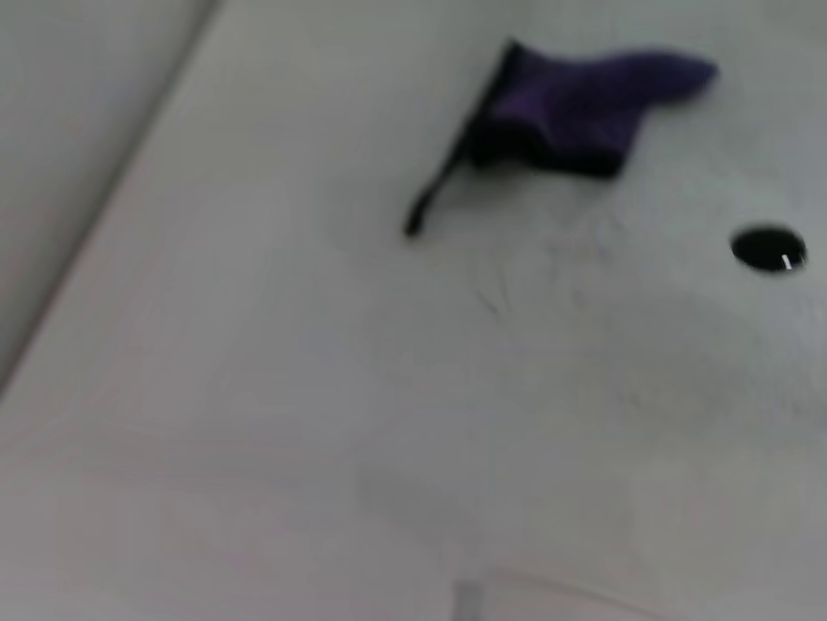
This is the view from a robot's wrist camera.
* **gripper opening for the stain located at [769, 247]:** 3.4 centimeters.
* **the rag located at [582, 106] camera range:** 44.4 centimeters.
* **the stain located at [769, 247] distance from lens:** 39.1 centimeters.
